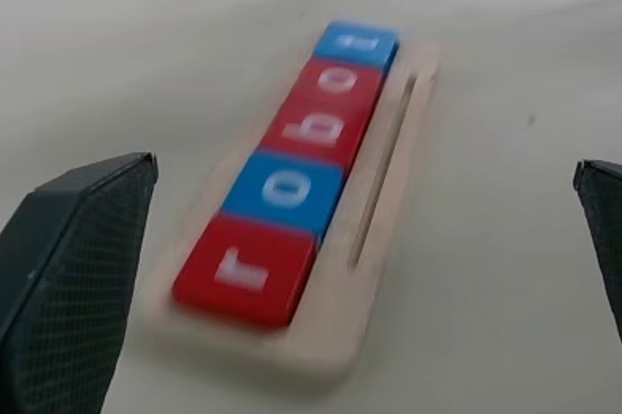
> What's the actual width across the block at pixel <245, 272>?
around 3.4 centimeters
> What's the depth to the blue tile at pixel <346, 42>?
around 27.5 centimeters
> how far away is the blue tile at pixel <346, 42> from the block at pixel <245, 272>
around 13.3 centimeters
